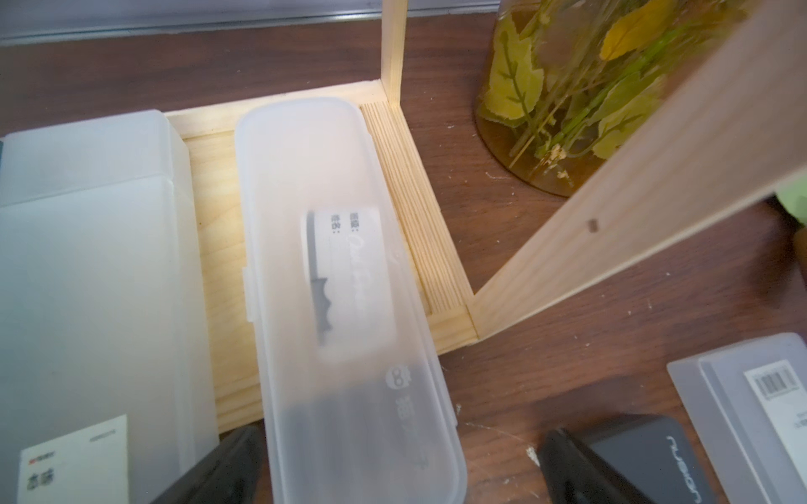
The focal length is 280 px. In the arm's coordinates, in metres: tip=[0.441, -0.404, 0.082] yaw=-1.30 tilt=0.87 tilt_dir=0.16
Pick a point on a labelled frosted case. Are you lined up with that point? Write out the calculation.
Labelled frosted case: at (362, 438)
Where the gripper would land if lowered vertically: (395, 421)
Offset right in the picture ≈ -0.013 m
Offset up in the picture ≈ -0.006 m
Picture right, in the arm's axes = (cos(yaw), sin(yaw)) = (cos(-1.30), sin(-1.30)) = (0.267, -0.964)
Picture up, in the arm's axes = (-sin(yaw), cos(yaw)) = (0.964, 0.267)
Move = offset right × picture right + offset up × picture up = -0.013 × (0.267, -0.964) + (-0.006) × (0.964, 0.267) = (-0.009, 0.011) m
New position = tip + move = (0.441, -0.404) + (-0.009, 0.011) = (0.432, -0.393) m
Length of the move = √((-0.009)² + 0.011²) = 0.014 m
Lined up (within 0.02 m)? 0.014 < 0.02, so yes
